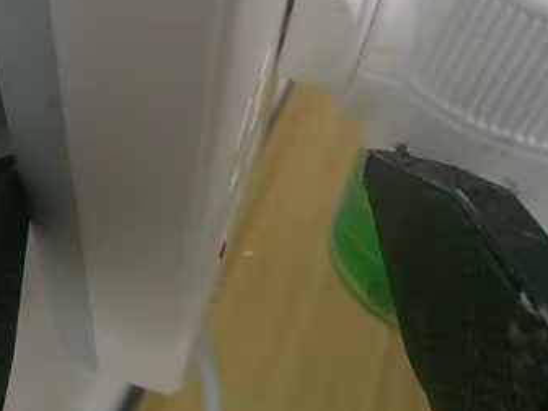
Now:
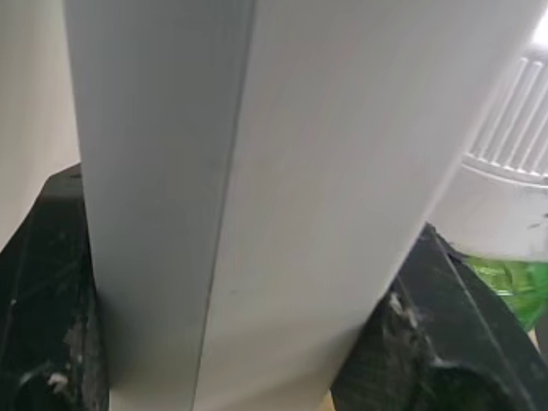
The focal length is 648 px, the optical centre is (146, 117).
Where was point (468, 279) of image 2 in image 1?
on the gripper
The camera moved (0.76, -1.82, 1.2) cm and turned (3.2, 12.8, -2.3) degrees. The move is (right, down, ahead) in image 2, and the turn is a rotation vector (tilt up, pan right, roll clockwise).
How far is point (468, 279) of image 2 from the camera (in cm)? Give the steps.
Same point in image 1: it moves with the camera, so can't triangulate
Depth ≈ 6.4 cm
